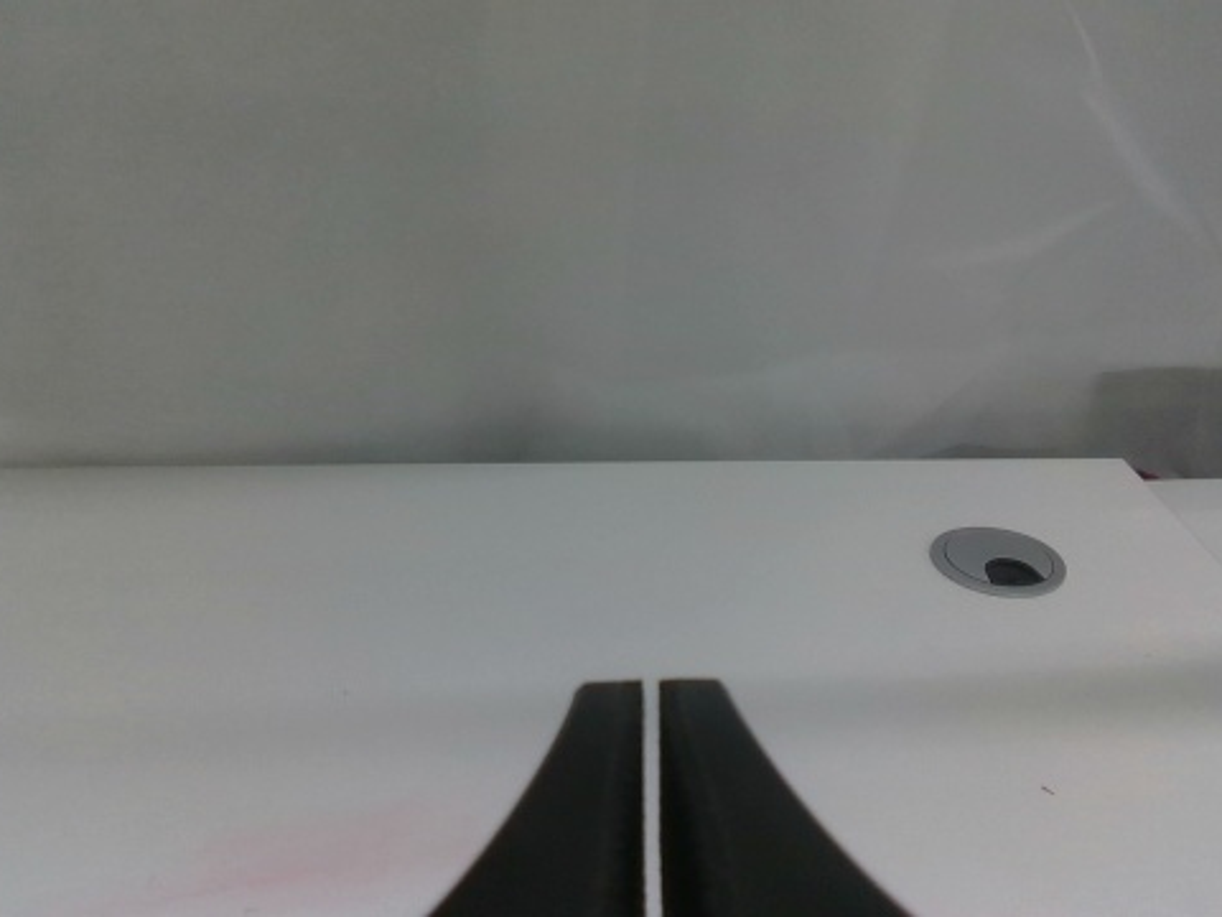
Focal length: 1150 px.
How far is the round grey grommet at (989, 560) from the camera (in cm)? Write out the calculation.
Physical size ≈ 5.7 cm
Endpoints: (931, 551), (1064, 573)
Size in pixels = √((1064 − 931)² + (573 − 551)²) = 135 px
Distance from the camera = focal length × physical size / size in pixels = 1150 × 5.7 / 135 = 48.6 cm
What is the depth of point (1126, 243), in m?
0.618
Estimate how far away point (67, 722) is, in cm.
40.6
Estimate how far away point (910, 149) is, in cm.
57.2
